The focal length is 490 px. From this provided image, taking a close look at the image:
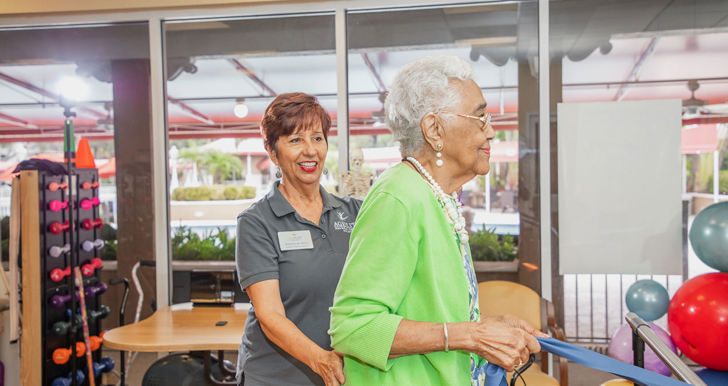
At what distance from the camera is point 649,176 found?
3393 mm

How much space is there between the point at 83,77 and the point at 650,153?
430 cm

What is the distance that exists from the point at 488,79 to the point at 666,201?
58.0 inches

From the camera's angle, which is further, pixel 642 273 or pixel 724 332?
pixel 642 273

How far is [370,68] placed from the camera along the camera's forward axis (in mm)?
3723

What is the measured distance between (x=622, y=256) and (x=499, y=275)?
841mm

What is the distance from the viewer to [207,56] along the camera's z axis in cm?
386

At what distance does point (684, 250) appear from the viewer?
338cm

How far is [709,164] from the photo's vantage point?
340 centimetres

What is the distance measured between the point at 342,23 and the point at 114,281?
7.73 ft

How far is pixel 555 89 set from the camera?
3.50 m

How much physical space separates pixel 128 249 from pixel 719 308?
13.1 ft

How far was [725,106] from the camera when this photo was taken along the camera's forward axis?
3391mm

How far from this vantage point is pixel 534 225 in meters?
3.56

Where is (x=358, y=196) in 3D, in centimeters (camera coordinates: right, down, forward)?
(-4, 2, 332)

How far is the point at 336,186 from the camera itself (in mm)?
3725

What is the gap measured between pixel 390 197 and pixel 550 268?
9.13 ft

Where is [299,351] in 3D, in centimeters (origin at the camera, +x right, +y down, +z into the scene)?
(-19, 48, 150)

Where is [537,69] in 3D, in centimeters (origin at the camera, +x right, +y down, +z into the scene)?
(124, -88, 352)

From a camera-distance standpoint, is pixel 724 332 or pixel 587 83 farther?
pixel 587 83

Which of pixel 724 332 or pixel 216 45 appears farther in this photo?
pixel 216 45
